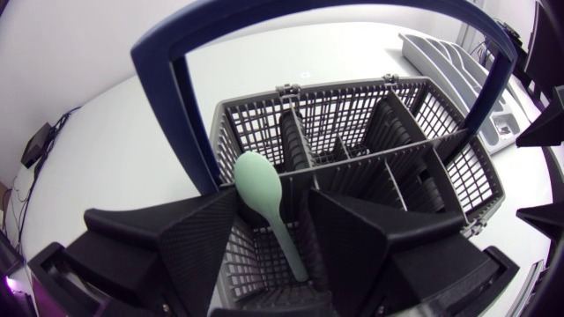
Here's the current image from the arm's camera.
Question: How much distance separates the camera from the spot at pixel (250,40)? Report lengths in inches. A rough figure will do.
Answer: 25 in

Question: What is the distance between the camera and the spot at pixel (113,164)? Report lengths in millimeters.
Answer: 402 mm

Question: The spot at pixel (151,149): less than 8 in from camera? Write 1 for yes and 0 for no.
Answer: 0

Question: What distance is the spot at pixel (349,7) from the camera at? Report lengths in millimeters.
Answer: 632 mm

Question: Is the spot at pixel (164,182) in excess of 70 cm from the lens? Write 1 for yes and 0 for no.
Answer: 0

